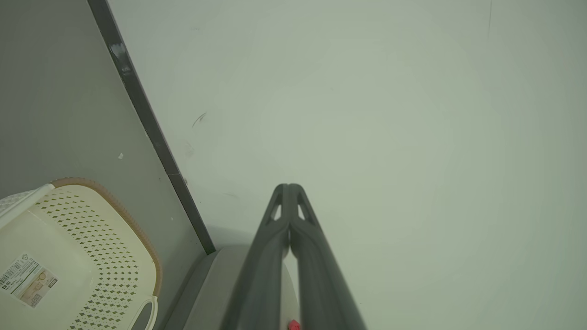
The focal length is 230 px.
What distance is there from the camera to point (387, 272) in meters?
0.78

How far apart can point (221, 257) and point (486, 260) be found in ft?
2.73

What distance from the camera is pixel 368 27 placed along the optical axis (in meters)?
0.44

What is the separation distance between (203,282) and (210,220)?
0.20 metres

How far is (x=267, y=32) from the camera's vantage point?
1.545ft

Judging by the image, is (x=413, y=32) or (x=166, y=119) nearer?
(x=413, y=32)

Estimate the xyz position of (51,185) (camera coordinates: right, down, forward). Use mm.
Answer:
(-306, 27, 265)

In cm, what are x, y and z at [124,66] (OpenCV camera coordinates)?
(-42.5, -24.7, 53.8)

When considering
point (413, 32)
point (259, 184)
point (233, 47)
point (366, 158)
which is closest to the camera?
point (413, 32)

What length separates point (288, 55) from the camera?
19.27 inches

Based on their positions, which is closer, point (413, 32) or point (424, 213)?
point (413, 32)

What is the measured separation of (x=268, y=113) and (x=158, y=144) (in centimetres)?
34.4

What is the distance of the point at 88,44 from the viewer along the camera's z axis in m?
0.46

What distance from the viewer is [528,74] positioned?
0.42 meters

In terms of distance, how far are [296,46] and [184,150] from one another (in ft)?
1.38

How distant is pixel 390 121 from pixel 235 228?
58.9 centimetres

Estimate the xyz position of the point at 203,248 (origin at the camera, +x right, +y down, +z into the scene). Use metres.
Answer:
(-0.334, 0.311, 0.839)

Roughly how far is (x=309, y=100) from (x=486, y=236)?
644mm

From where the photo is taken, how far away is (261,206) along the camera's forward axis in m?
0.71

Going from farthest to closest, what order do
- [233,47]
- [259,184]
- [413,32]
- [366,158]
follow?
[259,184] > [366,158] > [233,47] > [413,32]

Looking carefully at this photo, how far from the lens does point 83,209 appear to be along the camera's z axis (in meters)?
0.36

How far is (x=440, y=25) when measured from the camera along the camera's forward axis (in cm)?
41.7

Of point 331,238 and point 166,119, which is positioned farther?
point 331,238
